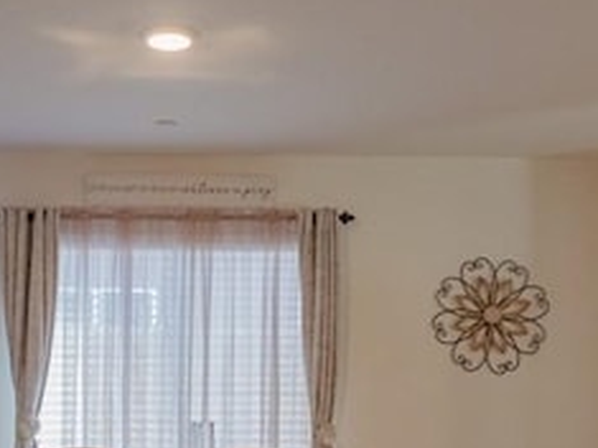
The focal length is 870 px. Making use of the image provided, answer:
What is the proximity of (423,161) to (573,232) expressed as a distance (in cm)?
84

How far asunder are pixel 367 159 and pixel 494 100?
1.11m

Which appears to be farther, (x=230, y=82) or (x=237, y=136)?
(x=237, y=136)

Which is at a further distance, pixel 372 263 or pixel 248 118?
pixel 372 263

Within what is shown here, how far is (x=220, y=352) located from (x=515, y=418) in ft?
5.04

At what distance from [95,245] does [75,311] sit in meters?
0.35

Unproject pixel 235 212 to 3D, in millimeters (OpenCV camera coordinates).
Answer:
(-327, -51, 4396)

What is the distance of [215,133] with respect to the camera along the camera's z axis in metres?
3.96

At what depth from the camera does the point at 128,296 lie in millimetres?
4235

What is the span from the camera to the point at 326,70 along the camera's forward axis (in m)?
3.09

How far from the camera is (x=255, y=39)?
2757mm

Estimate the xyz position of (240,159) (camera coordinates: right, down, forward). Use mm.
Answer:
(-307, -317, 4467)

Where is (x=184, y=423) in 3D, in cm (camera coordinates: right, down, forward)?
(-57, 99, 420)

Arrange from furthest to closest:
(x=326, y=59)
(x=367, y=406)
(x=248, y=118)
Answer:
1. (x=367, y=406)
2. (x=248, y=118)
3. (x=326, y=59)

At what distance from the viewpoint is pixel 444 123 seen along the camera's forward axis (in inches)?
154

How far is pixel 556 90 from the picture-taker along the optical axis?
3440 mm

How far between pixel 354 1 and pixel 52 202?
2.32 m

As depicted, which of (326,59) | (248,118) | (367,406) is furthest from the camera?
(367,406)

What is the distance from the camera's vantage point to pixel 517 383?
179 inches

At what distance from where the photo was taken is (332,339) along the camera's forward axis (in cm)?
434

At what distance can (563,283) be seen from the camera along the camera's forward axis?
15.2ft

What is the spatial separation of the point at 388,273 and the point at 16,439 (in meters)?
2.05

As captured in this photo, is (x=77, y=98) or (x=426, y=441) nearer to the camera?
(x=77, y=98)
